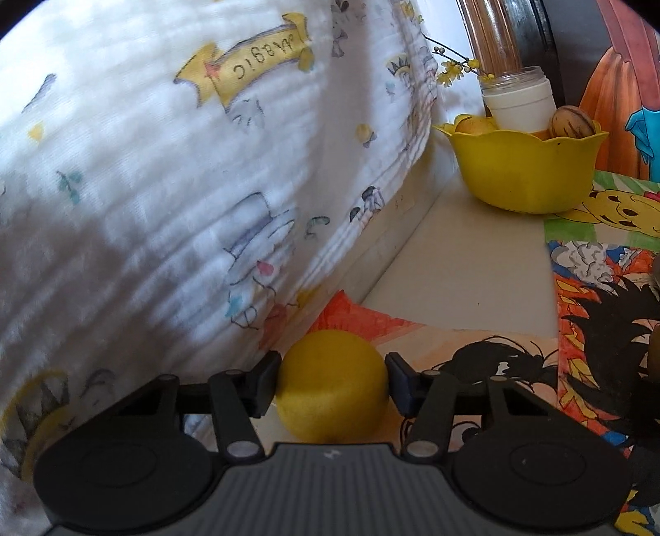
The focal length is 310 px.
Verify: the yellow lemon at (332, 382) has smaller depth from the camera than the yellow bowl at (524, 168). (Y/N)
Y

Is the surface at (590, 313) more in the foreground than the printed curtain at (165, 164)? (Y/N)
N

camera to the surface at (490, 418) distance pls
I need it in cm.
7.1 cm

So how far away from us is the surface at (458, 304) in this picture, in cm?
20.9 cm

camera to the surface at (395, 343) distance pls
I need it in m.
0.194 m

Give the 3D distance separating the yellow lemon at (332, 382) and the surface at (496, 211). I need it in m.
0.295 m

